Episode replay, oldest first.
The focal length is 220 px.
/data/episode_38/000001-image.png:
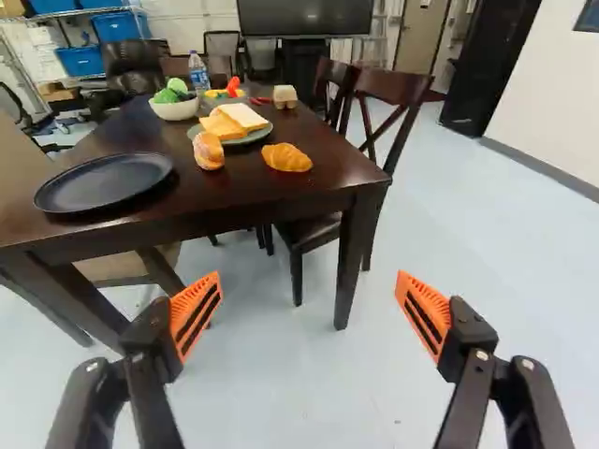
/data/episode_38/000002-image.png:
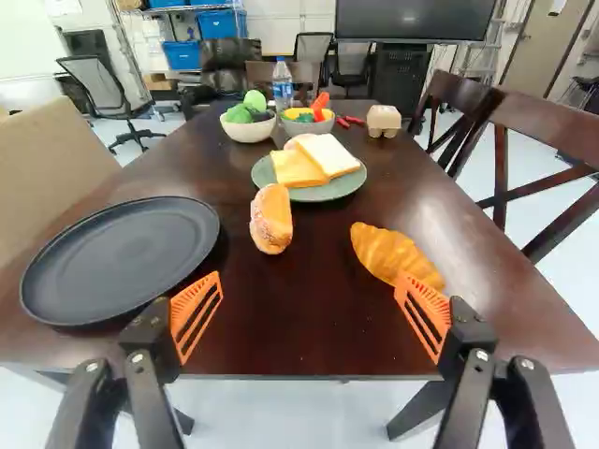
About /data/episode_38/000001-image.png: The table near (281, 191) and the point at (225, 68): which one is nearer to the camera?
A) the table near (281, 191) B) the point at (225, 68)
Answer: A
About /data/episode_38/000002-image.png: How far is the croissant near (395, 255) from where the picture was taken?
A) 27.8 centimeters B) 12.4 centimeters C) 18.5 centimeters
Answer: A
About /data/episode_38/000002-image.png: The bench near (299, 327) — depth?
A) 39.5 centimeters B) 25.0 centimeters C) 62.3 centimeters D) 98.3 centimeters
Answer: B
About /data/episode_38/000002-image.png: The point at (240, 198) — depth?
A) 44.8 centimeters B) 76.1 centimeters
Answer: A
